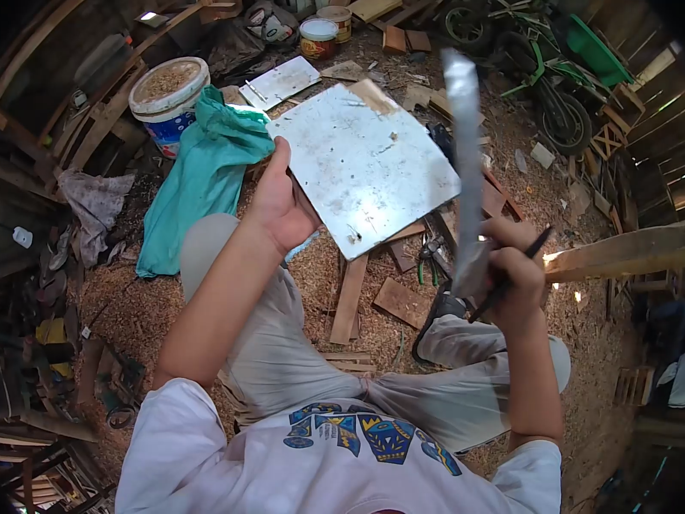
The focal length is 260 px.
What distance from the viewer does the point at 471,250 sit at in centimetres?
17.6

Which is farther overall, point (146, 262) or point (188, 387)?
point (146, 262)

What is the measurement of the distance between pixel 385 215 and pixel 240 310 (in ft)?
0.663

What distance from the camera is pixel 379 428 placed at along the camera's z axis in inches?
11.23

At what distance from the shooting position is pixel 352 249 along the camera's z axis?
296 millimetres

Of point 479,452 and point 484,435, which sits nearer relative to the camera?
point 484,435

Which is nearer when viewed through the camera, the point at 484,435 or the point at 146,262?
the point at 484,435

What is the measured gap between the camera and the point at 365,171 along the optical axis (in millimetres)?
303

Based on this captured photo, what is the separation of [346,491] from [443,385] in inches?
12.65

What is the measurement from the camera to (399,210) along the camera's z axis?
0.295 metres

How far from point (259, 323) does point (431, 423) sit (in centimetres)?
35.1

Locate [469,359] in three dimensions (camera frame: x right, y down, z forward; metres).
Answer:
(0.297, 0.236, 0.529)

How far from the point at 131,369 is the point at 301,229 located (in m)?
0.912

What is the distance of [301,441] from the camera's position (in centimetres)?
24.3

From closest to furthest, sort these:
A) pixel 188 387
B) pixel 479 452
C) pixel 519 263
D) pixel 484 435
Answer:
pixel 519 263 → pixel 188 387 → pixel 484 435 → pixel 479 452

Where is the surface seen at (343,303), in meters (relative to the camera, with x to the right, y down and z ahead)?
(0.004, 0.140, 0.779)

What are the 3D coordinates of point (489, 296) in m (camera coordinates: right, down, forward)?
(0.140, 0.036, 0.221)

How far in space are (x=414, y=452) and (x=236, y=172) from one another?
77.6 cm

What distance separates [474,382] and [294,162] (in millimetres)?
451

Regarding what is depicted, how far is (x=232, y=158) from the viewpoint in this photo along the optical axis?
66.8 cm

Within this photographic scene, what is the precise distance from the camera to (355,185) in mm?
302

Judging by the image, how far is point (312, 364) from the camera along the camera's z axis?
443mm

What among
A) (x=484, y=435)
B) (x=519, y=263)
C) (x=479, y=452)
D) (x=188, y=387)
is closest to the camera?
(x=519, y=263)
